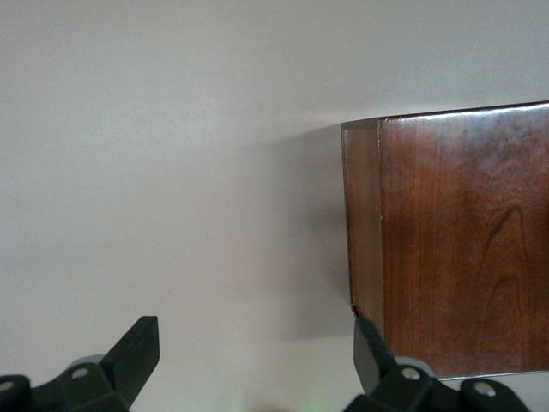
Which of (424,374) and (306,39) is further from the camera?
(306,39)

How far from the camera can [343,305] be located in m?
0.642

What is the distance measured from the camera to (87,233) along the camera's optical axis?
606 millimetres

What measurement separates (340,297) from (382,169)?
0.339 meters

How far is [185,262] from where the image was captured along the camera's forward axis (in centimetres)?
61.9

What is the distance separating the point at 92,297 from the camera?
633 mm

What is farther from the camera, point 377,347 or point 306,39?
point 306,39

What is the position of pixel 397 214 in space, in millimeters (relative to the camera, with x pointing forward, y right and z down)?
(386, 140, 5)

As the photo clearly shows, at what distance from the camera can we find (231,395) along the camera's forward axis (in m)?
0.684

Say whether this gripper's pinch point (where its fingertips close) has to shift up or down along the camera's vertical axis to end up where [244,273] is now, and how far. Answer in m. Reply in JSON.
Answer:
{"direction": "down", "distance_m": 0.057}

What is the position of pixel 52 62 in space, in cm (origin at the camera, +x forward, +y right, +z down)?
(54.2, -36.9, -24.2)

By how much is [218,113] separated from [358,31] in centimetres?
26.6

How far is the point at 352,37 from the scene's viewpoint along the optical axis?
1.767 feet

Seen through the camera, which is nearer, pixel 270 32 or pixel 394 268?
pixel 394 268

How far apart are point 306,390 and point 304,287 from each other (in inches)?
9.19

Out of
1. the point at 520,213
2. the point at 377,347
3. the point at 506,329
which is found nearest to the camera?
the point at 377,347

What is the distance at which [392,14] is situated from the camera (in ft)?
1.744

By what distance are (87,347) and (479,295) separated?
27.43 inches

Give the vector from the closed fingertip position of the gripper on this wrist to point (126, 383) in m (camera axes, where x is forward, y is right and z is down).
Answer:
(-0.044, -0.045, 0.001)

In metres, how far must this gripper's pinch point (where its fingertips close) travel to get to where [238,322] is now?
0.512

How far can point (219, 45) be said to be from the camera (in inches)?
21.22

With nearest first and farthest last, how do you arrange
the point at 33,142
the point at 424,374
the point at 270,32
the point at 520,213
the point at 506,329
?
the point at 424,374 → the point at 520,213 → the point at 506,329 → the point at 270,32 → the point at 33,142

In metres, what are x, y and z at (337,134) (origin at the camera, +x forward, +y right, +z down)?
(0.571, 0.104, -0.129)

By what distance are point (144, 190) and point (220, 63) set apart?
0.838 feet

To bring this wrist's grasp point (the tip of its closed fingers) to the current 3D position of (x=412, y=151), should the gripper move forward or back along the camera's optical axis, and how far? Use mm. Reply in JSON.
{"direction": "forward", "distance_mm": 206}

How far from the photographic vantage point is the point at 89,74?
0.547 m

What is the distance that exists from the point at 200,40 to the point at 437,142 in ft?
1.314
